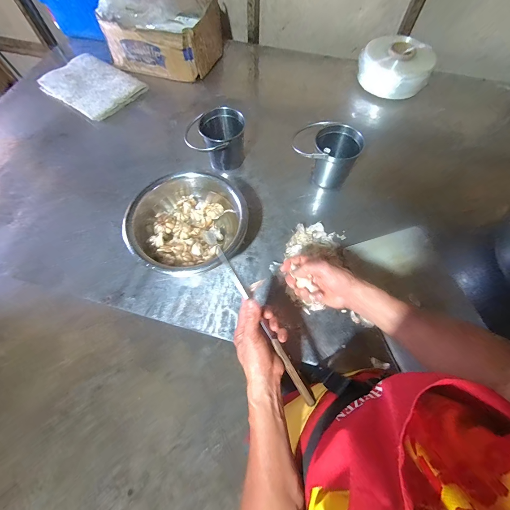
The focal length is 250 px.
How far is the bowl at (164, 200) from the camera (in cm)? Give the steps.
Edge pixels: (122, 222), (248, 222)
Actual size ~ 33.0 cm
Apparent size = 248 - 122 = 126 px
Distance from the camera = focal length * actual size / apparent size = 250 * 33.0 / 126 = 65.5 cm
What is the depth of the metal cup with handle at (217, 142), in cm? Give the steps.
Edge pixels: (223, 106), (223, 172)
Actual size ~ 19.8 cm
Apparent size = 172 - 106 = 66 px
Distance from the camera = focal length * actual size / apparent size = 250 * 19.8 / 66 = 75.0 cm
